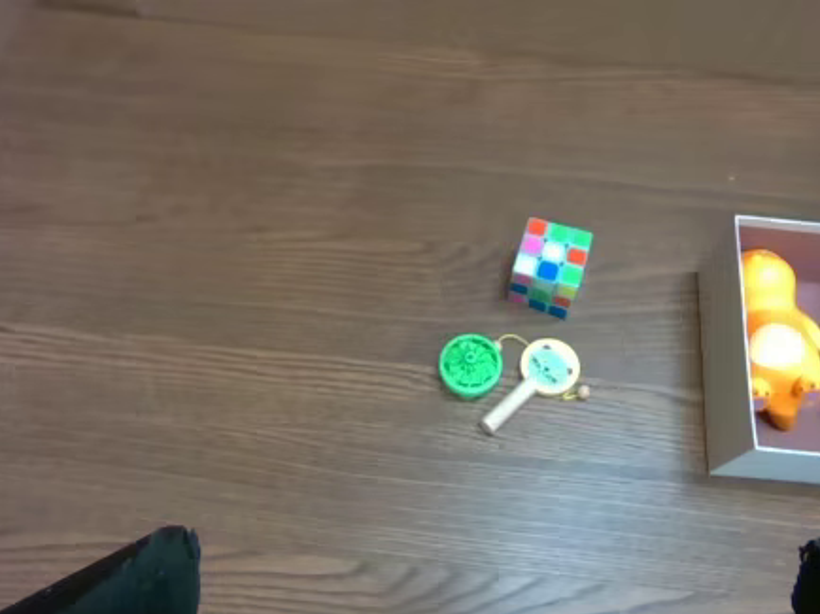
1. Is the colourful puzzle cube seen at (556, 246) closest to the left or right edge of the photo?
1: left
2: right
2
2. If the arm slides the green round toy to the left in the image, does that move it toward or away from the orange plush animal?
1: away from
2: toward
1
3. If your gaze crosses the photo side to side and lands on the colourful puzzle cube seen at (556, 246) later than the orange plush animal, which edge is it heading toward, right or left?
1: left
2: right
1
